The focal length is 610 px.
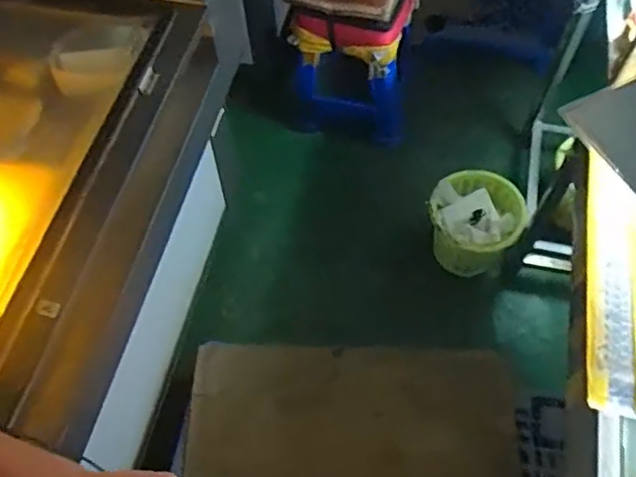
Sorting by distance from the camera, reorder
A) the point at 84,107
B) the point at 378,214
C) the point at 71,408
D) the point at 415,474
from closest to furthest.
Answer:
the point at 71,408, the point at 84,107, the point at 415,474, the point at 378,214

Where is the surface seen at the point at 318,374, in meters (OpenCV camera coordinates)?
(0.000, 0.328, 1.461)

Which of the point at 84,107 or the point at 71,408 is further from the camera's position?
the point at 84,107

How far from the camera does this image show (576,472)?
135.3 centimetres

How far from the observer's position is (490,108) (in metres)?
2.058

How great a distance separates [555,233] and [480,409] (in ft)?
1.638

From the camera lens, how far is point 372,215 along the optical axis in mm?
2264

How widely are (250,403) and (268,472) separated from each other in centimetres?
16.0

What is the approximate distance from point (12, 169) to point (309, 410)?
82.2cm

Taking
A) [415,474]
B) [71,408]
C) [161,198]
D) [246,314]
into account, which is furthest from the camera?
[246,314]

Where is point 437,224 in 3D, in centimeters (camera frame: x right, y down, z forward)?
(31.2, -3.5, 158.6)

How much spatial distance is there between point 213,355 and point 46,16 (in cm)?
82.7

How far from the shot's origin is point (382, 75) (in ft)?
5.403

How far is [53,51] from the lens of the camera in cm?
109.7

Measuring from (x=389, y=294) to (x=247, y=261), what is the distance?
42.5cm

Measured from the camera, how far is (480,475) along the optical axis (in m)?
1.400

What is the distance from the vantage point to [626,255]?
97.2 cm

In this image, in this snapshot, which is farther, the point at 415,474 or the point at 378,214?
the point at 378,214

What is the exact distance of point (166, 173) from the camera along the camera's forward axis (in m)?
1.064

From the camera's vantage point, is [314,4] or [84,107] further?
[314,4]

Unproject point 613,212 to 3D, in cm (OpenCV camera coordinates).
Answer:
(48.6, -4.2, 99.6)

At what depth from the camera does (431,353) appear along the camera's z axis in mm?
1547

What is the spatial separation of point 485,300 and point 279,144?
78.8 centimetres
